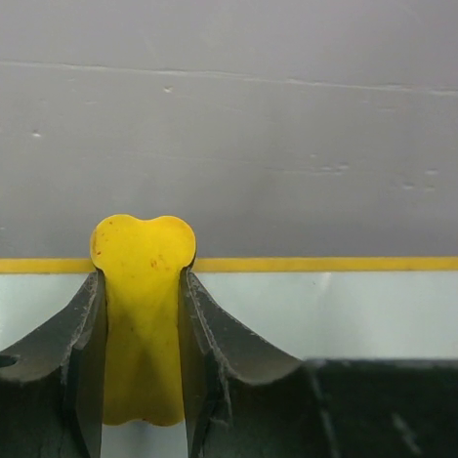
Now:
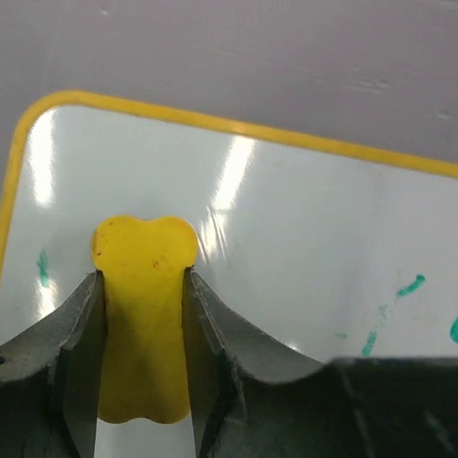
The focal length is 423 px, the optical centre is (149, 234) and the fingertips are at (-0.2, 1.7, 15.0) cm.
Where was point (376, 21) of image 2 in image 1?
[326, 111]
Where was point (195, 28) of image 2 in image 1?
[138, 139]
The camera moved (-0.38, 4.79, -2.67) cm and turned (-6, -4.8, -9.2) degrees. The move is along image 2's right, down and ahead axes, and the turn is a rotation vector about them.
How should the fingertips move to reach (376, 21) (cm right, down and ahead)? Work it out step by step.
In image 1: (326, 111)
Lens distortion: small
With the camera's turn undone = (326, 111) rotated by (6, 4.8, 9.2) degrees = (399, 91)
Disparity in y = 91 - 21 = 70 px
Pixels from centre = 91 - 234 = -143 px
Depth = (focal length × move down - pixels from centre × move ahead) / disparity = (423 × 4.79 - (-143) × (-2.67)) / 70 = (2026.17 - 381.81) / 70 = 1644.36 / 70 = 23.5 cm
Right of the camera ≈ 12.7 cm
Down from the camera ≈ -11.9 cm
Offset = (right, down, depth) - fingertips = (12.7, -11.9, 23.5) - (-0.2, 1.7, 15.0) = (12.9, -13.6, 8.5) cm
Between the fingers? no
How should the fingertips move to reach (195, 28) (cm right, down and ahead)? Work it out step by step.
In image 1: (138, 139)
Lens distortion: small
With the camera's turn undone = (138, 139) rotated by (6, 4.8, 9.2) degrees = (193, 93)
Disparity in y = 93 - 28 = 65 px
Pixels from centre = 93 - 234 = -141 px
Depth = (focal length × move down - pixels from centre × move ahead) / disparity = (423 × 4.79 - (-141) × (-2.67)) / 65 = (2026.17 - 376.47) / 65 = 1649.7 / 65 = 25.4 cm
Right of the camera = (x - centre x) × depth / focal length = (195 - 149) × 25.4 / 423 = 2.8 cm
Down from the camera = (y - centre y) × depth / focal length = (28 - 234) × 25.4 / 423 = -12.4 cm
Offset = (right, down, depth) - fingertips = (2.8, -12.4, 25.4) - (-0.2, 1.7, 15.0) = (3.0, -14.1, 10.4) cm
Between the fingers? no
